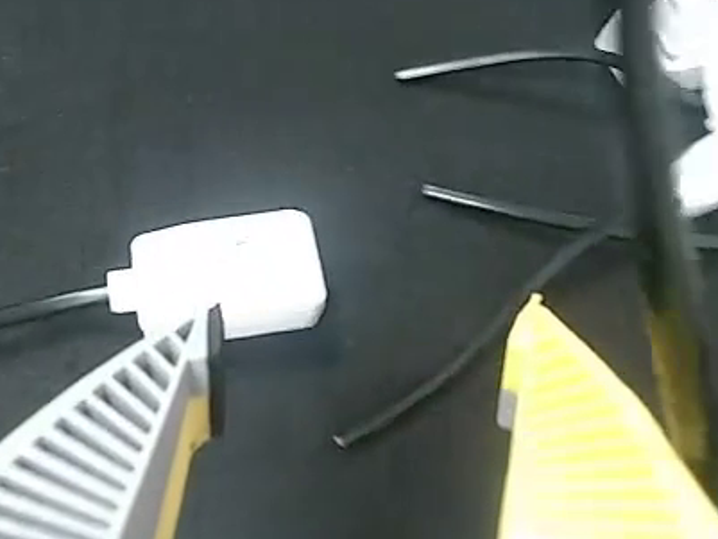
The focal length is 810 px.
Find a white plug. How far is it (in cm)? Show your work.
Location: (249, 264)
Endpoints: (110, 295), (321, 265)
Size in pixels = √((321 − 110)² + (295 − 265)²) = 213 px
Actual size ≈ 5.8 cm
Depth = focal length × actual size ÷ size in pixels = 810 × 5.8 ÷ 213 = 22.1 cm
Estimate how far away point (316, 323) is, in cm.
23.9
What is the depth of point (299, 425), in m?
0.224
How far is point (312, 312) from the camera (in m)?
0.222
